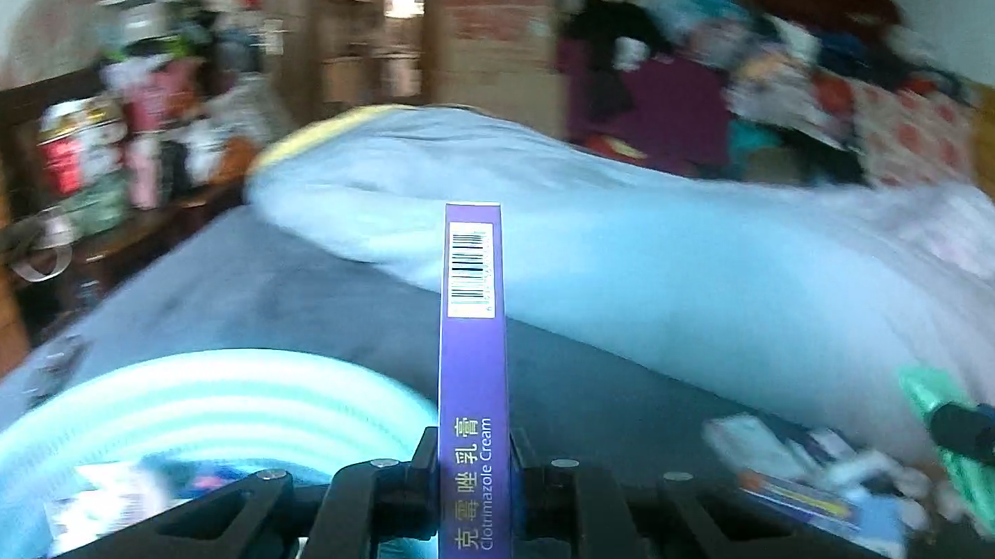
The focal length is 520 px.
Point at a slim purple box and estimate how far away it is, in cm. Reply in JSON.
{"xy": [475, 524], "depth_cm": 11.6}
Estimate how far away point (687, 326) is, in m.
0.538
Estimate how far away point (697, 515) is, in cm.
7.7
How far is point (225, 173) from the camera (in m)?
1.653
